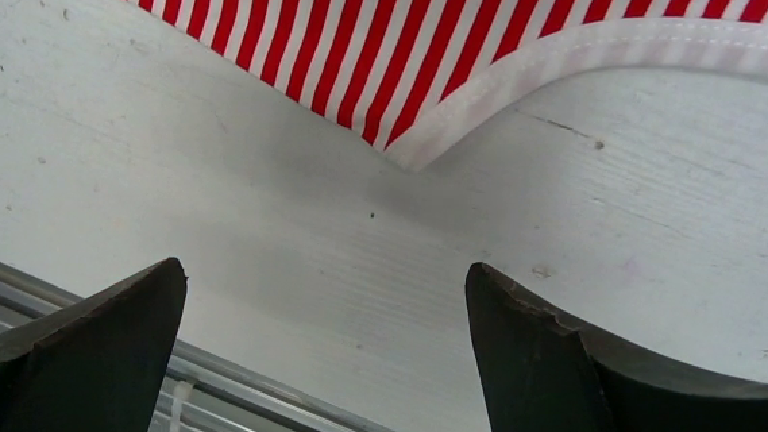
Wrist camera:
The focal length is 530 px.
If a tag for the gripper must sit beside it facing the white-trimmed armhole seen at [716, 46], should it go on the gripper's left or right side? right
Would a small leftward step of the gripper, as seen by the wrist camera, shrink its side-to-side gap to the white-trimmed armhole seen at [716, 46]? no
